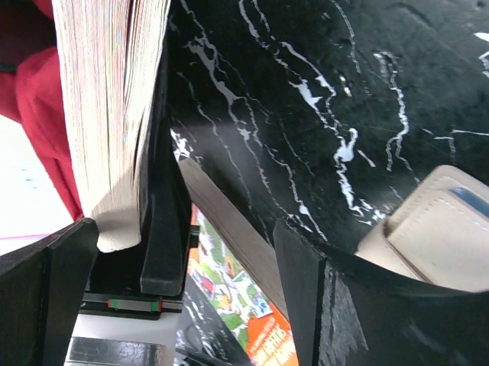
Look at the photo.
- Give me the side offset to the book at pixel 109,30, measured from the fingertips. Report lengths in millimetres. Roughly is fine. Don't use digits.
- left by twenty-two millimetres
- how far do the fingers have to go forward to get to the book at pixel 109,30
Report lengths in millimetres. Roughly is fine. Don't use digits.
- twenty-six millimetres
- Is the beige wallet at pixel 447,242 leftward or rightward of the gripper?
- right
